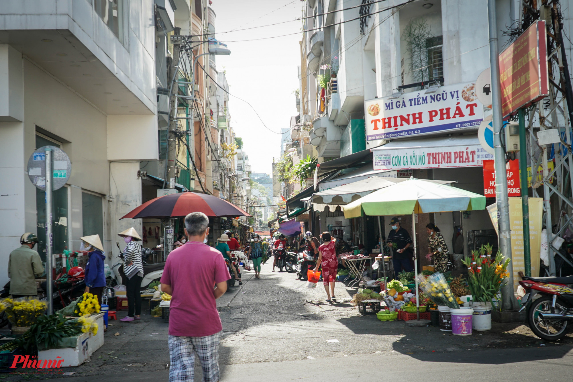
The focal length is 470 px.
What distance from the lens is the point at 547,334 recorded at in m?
6.70

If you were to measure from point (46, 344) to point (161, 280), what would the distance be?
299 centimetres

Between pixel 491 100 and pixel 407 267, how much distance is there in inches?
189

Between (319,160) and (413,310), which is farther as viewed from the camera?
(319,160)

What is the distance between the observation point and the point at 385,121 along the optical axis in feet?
47.0

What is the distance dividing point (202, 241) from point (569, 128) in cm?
933

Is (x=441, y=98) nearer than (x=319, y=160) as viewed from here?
Yes

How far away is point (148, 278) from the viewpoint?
463 inches

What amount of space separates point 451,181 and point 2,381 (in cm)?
916

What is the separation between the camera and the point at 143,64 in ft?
44.7

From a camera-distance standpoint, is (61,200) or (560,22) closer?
(560,22)

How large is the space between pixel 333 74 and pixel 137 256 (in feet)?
47.5

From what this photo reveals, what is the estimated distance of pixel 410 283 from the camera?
1042cm

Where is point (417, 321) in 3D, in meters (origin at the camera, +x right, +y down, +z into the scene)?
(2.33, 2.32, 8.32)

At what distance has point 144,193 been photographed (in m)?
21.1

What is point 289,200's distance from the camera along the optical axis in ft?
79.5

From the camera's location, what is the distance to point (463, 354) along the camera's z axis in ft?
20.1

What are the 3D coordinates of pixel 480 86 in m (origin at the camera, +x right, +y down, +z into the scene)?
(3.77, -2.03, 9.07)

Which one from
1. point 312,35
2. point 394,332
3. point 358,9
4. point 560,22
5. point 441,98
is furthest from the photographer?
point 312,35

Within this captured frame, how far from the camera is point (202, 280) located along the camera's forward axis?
3982 mm

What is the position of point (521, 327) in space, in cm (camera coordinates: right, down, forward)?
(382, 222, 759)

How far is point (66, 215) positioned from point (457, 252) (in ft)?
35.6

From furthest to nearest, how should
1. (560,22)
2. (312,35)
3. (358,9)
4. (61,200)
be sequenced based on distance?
1. (312,35)
2. (358,9)
3. (61,200)
4. (560,22)
